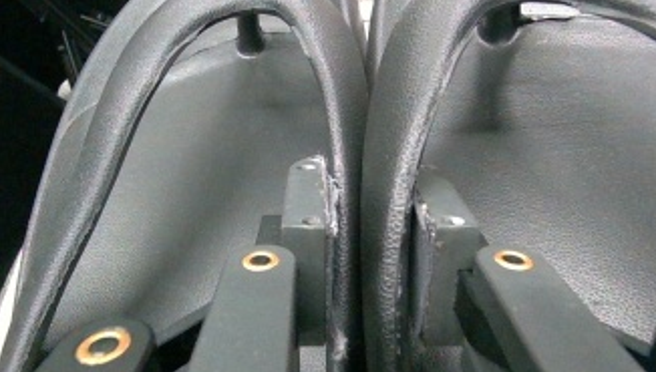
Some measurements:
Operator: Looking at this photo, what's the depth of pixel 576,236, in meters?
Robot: 0.134m.
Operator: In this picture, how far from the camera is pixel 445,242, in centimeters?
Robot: 8.1cm.
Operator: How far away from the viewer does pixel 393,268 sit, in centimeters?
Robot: 9.2cm.
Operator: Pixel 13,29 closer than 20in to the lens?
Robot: No.
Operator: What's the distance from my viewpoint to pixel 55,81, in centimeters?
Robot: 144.4cm.
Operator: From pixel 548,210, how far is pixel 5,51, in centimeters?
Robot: 158.9cm.
